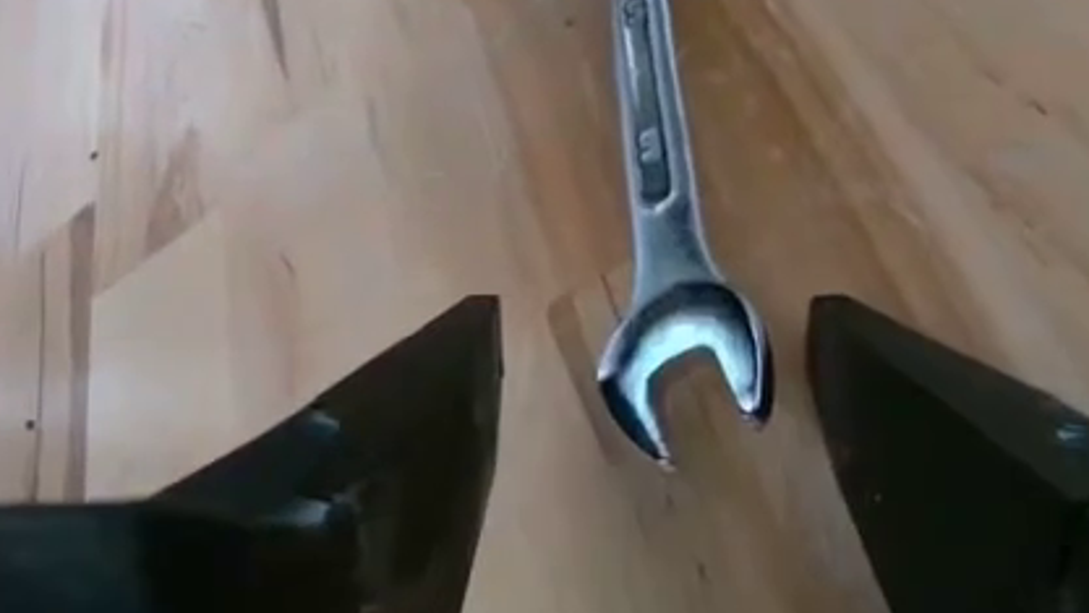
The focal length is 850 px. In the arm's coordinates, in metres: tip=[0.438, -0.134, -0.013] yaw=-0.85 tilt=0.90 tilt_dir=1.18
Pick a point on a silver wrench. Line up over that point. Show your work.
Silver wrench: pixel (648, 103)
Going straight down, the gripper lands at: (692, 346)
Error right in the picture ≈ -0.005 m
Error up in the picture ≈ 0.039 m
Picture right, in the arm's axes = (cos(yaw), sin(yaw)) = (cos(-0.85), sin(-0.85)) = (0.660, -0.751)
Picture up, in the arm's axes = (-sin(yaw), cos(yaw)) = (0.751, 0.660)
Move = error right × picture right + error up × picture up = -0.005 × (0.660, -0.751) + 0.039 × (0.751, 0.660) = (0.026, 0.029) m
Target = tip + move = (0.438, -0.134) + (0.026, 0.029) = (0.464, -0.105) m
Distance to move = √(0.026² + 0.029²) = 0.039 m
Already lined up (within 0.02 m)? 0.039 ≥ 0.02, so no
